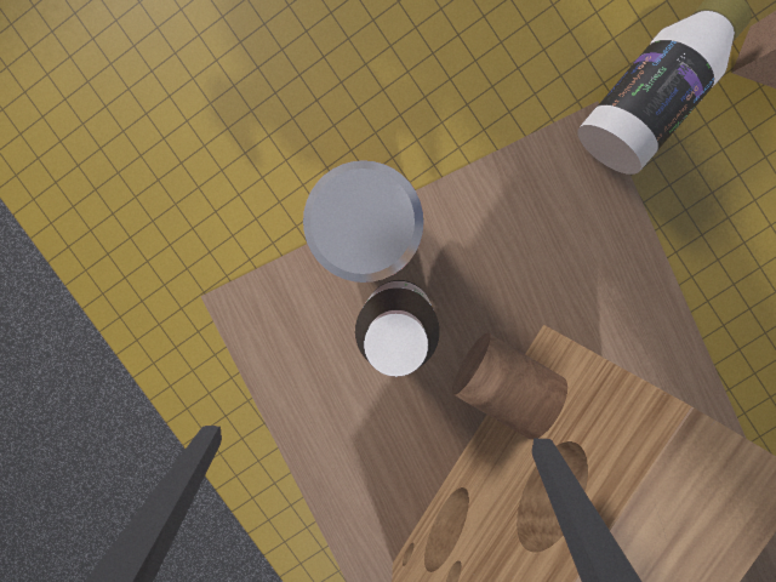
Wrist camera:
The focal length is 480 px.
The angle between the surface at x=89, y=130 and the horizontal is 0°.
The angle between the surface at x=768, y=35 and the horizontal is 90°.
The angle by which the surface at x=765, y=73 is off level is 90°.
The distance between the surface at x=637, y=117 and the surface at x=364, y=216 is 19 centimetres.
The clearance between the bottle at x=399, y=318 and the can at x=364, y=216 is 1 centimetre.
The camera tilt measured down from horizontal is 85°.
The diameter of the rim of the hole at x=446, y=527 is 5 centimetres.
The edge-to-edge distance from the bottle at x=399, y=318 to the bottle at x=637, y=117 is 15 centimetres.
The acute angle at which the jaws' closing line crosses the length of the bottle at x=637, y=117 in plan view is 53°.
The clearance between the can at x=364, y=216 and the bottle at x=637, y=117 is 12 centimetres.
